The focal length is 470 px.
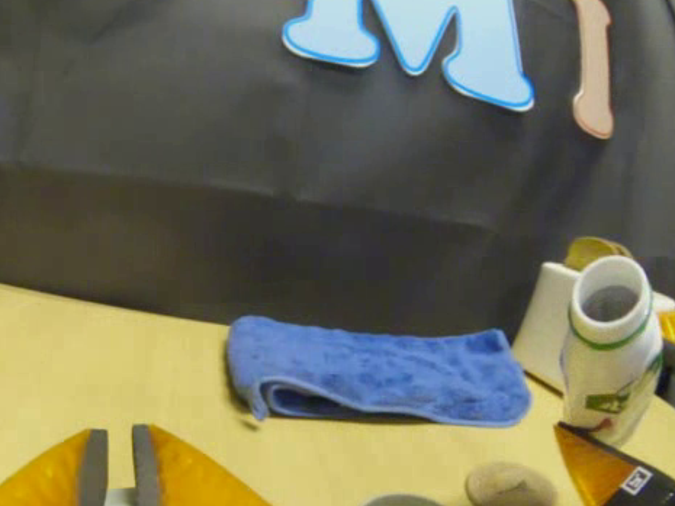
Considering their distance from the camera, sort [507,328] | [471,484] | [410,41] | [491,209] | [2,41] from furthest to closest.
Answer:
[507,328], [491,209], [410,41], [2,41], [471,484]

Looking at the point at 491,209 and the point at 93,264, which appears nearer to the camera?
the point at 93,264

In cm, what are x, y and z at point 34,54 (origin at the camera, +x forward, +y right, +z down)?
(45.0, -35.5, -29.3)

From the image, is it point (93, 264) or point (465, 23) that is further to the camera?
point (465, 23)

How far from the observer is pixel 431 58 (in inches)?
24.01

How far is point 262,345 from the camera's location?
511 mm

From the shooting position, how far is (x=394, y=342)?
626 mm

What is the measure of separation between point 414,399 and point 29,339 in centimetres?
40.9

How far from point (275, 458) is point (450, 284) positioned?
43.6 centimetres

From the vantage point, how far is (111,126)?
51.0 cm

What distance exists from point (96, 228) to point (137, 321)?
0.148 meters

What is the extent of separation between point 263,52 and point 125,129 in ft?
0.692

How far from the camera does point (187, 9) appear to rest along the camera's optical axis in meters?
0.503

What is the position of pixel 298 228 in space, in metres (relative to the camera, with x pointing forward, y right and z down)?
(0.613, -0.051, -0.036)

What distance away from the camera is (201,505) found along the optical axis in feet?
0.299

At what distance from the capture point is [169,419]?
1.170ft

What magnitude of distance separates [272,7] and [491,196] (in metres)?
0.426

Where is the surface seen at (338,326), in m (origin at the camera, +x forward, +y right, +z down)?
(0.669, 0.006, 0.117)

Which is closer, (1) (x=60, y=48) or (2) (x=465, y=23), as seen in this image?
(1) (x=60, y=48)

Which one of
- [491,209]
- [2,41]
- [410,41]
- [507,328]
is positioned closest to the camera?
[2,41]

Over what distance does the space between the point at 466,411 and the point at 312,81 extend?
0.472 metres

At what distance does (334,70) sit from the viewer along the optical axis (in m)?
0.577

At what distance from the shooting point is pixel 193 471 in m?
0.107
